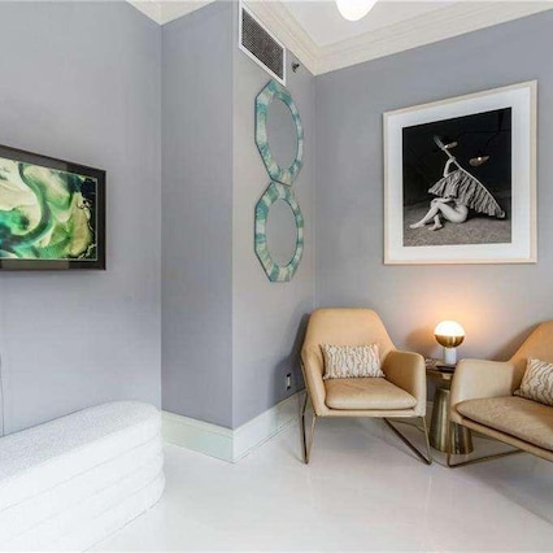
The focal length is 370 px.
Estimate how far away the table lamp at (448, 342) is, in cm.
250.0
